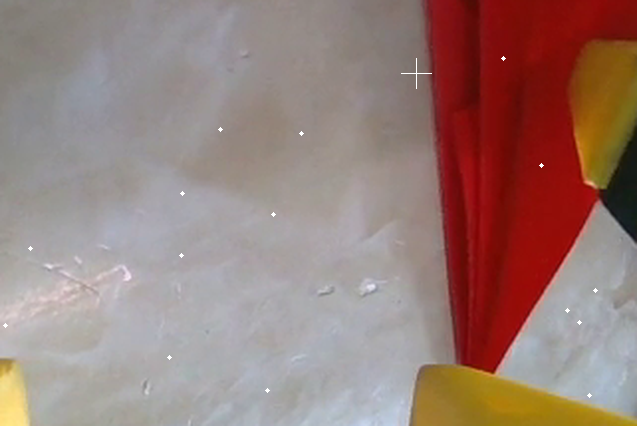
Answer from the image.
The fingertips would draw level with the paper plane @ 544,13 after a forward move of 123 millimetres.
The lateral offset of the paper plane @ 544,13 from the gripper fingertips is 83 millimetres right.
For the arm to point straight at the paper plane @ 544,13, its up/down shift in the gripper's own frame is 8 millimetres up.
